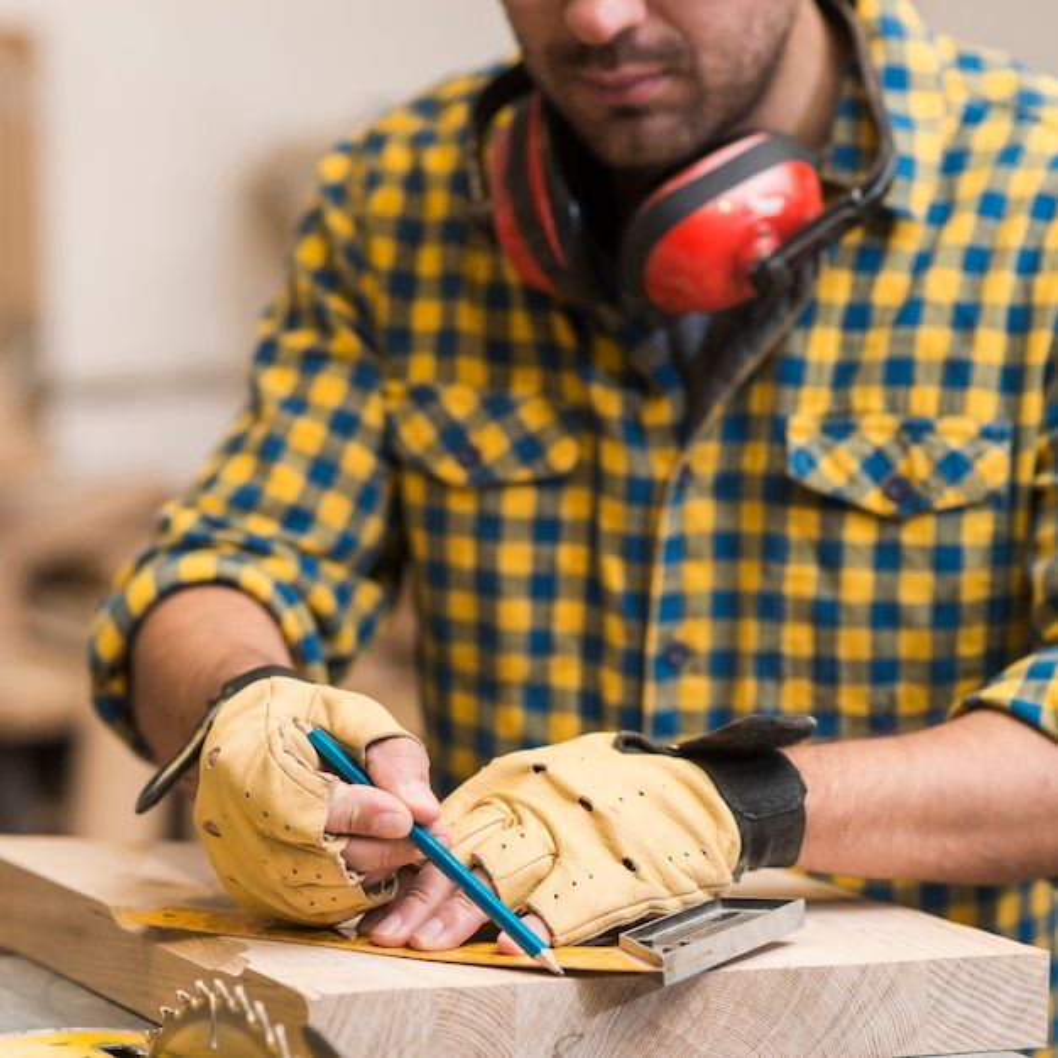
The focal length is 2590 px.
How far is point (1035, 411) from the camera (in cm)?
154.4
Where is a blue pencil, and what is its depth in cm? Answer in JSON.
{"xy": [440, 857], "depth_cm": 120.0}
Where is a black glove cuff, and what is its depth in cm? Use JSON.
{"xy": [751, 781], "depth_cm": 130.8}
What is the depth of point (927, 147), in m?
1.60
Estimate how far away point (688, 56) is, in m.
1.51
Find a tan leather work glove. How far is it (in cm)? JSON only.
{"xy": [631, 822], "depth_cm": 124.6}
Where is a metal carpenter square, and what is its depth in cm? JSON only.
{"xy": [710, 933], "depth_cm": 120.1}
